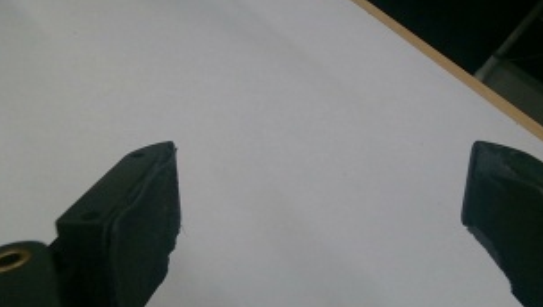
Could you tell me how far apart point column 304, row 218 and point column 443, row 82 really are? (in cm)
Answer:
26.2
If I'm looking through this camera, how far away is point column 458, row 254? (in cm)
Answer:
21.9
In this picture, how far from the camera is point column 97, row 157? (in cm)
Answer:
18.1
